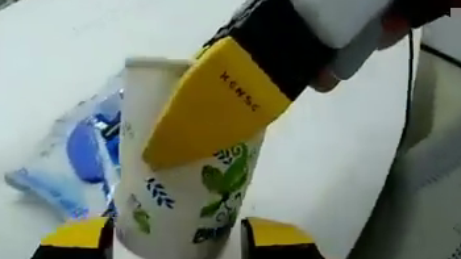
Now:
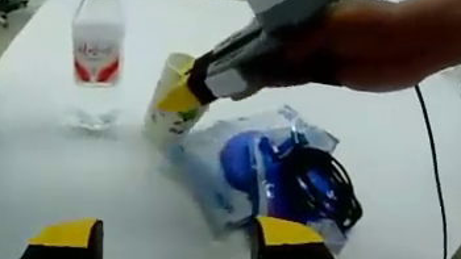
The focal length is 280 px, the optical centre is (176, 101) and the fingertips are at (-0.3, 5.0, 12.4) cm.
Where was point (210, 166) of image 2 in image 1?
[60, 173]
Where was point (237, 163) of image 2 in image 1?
[84, 157]
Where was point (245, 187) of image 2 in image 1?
[99, 178]
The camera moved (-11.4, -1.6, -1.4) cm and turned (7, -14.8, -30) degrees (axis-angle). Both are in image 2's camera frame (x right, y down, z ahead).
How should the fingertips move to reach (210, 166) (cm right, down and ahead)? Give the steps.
Match in image 1: (60, 173)
Lens distortion: too large to triangulate
Depth ≈ 27.9 cm
Right of the camera = (x - centre x) * depth / focal length = (210 - 176) * 27.9 / 280 = 3.4 cm
Down from the camera = (y - centre y) * depth / focal length = (166 - 101) * 27.9 / 280 = 6.5 cm
Offset = (right, down, depth) - fingertips = (3.4, 6.5, 27.9) - (-0.3, 5.0, 12.4) = (3.7, 1.5, 15.5) cm
Between the fingers? no
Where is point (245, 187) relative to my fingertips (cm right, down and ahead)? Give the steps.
Match in image 1: (99, 178)
Lens distortion: too large to triangulate
Depth ≈ 26.3 cm
Right of the camera ≈ 6.8 cm
Down from the camera ≈ 8.5 cm
Offset = (right, down, depth) - fingertips = (6.8, 8.5, 26.3) - (-0.3, 5.0, 12.4) = (7.1, 3.5, 13.9) cm
Between the fingers? no
